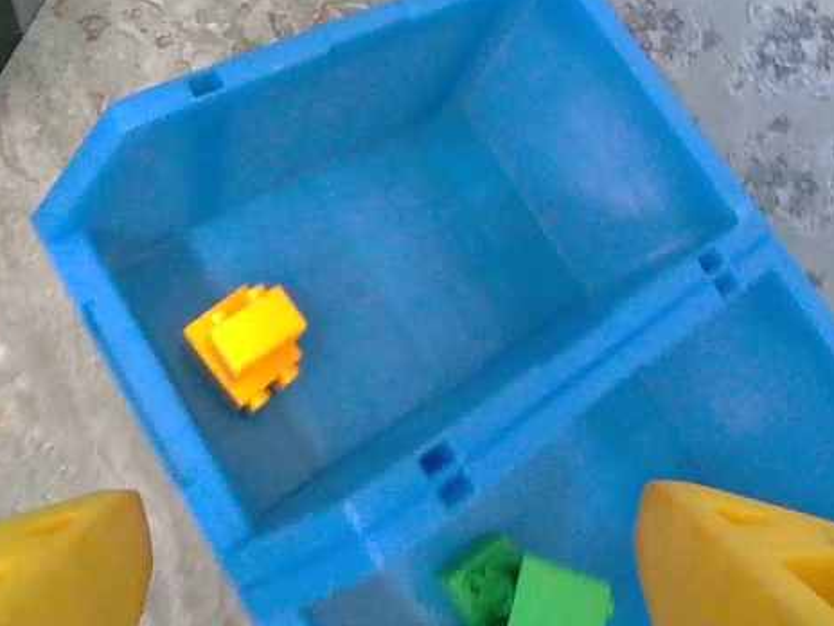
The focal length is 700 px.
Query: Which ways, and how much each, should the gripper shift so its fingertips land on the blue bin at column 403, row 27 in centimetres? A rough figure will do.
Result: 1 centimeter right, 4 centimeters up, 21 centimeters forward.
Query: To center the gripper on the orange brick, go left or right?
Result: Left.
Query: Would moving the gripper 9.4 centimeters in its pointing direction leave it still before the orange brick?
Result: Yes.
